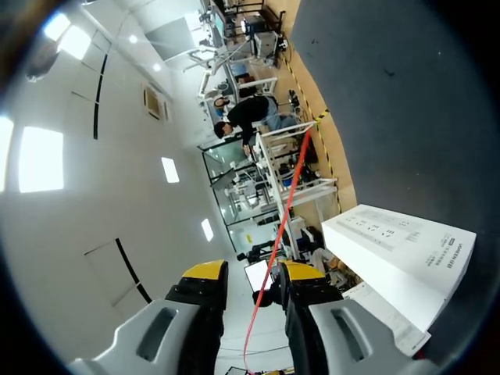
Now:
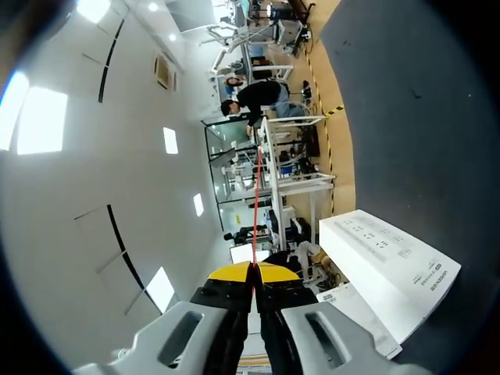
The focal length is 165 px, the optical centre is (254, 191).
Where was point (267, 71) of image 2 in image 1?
[253, 87]
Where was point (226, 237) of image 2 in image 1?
[239, 258]
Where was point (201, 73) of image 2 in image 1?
[190, 100]
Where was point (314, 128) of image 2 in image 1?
[308, 135]
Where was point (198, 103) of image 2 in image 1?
[192, 129]
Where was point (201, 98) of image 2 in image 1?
[194, 124]
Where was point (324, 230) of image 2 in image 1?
[327, 231]
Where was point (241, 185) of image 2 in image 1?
[247, 204]
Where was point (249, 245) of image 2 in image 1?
[263, 262]
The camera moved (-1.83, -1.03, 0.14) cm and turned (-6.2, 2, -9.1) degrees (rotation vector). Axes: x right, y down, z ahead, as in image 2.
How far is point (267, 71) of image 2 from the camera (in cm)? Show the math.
Match in image 1: (253, 87)
Lens distortion: too large to triangulate
Depth ≈ 276.5 cm
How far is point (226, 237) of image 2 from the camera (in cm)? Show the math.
Match in image 1: (239, 258)
Lens distortion: small
Without the rotation = (239, 258) rotated by (6.2, -2, 9.1) degrees = (225, 235)
Disparity in y = 235 − 237 = -2 px, too small to triangulate
Depth ≈ 350.8 cm
